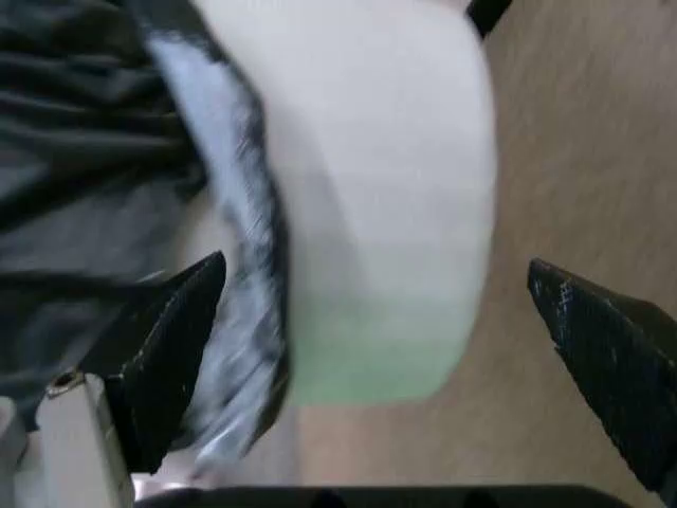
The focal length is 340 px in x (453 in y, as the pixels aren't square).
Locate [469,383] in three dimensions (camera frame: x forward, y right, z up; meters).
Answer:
(0.443, 0.175, -0.123)

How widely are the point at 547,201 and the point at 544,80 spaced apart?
128 millimetres

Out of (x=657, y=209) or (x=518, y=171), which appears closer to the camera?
(x=657, y=209)

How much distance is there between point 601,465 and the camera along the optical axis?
0.303 metres

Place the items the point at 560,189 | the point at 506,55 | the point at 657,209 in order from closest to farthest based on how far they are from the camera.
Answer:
the point at 657,209, the point at 560,189, the point at 506,55

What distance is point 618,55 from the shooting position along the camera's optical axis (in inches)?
14.38

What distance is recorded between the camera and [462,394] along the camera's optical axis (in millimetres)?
448

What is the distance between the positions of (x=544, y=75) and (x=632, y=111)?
0.122 m

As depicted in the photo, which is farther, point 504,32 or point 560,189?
point 504,32

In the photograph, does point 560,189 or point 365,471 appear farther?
point 365,471

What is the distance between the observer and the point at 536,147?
429mm

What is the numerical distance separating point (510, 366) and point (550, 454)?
7.9 centimetres

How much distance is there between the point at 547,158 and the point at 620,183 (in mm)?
87

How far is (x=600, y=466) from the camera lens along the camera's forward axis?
0.304 m

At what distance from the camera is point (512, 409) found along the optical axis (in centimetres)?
38.5

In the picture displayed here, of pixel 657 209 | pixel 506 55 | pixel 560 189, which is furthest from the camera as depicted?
pixel 506 55

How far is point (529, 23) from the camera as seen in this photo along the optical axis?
47.7 centimetres

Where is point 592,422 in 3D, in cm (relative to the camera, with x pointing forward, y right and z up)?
(31.6, 24.2, -11.6)

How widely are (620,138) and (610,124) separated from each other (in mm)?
17

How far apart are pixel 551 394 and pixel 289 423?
2.228 ft

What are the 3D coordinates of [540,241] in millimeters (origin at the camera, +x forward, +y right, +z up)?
(401, 242, 13)

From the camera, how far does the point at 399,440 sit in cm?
53.1

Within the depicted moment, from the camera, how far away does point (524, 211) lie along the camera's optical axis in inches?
16.83
